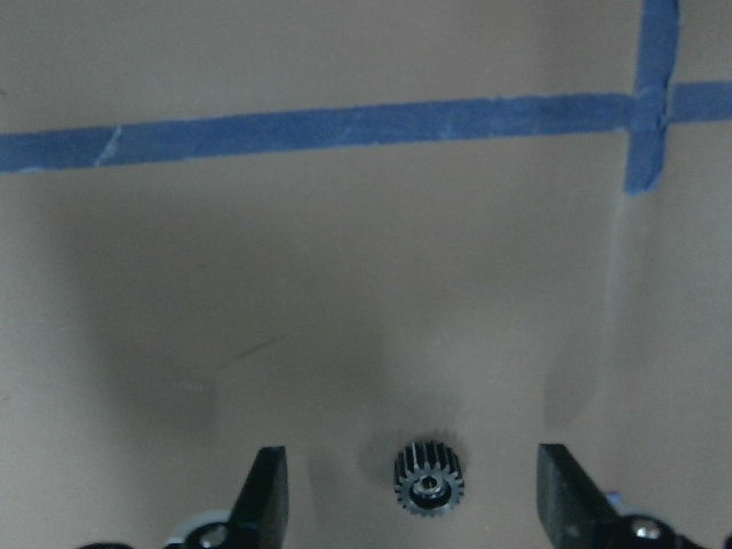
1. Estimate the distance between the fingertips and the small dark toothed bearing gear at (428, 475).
0.9 centimeters.
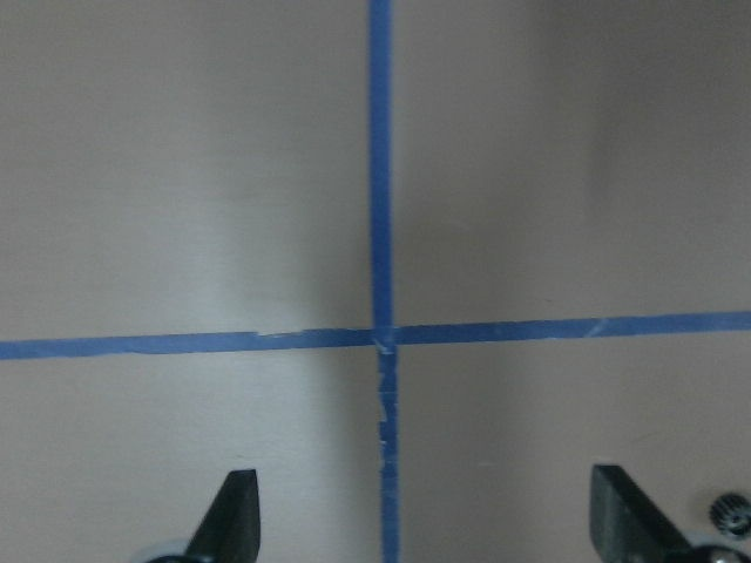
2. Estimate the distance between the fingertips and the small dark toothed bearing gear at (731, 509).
22.8 centimeters.
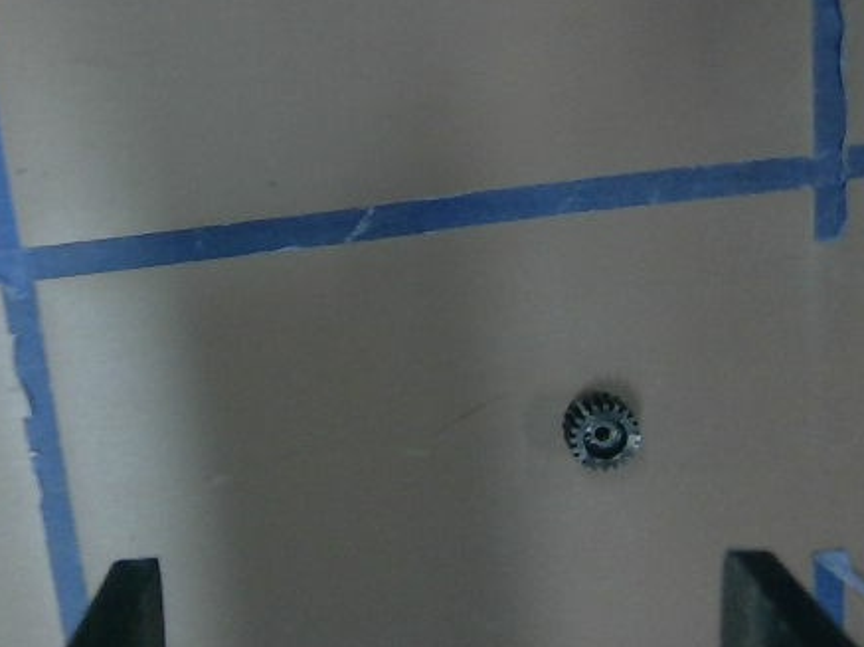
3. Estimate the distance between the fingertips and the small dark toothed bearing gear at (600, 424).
13.3 centimeters.
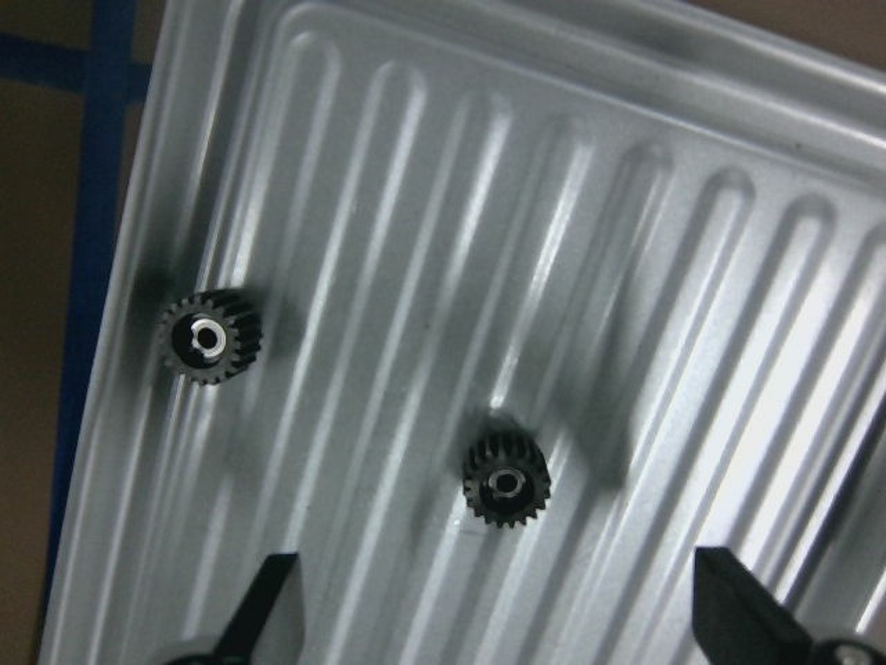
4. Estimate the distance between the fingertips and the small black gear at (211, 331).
8.9 centimeters.
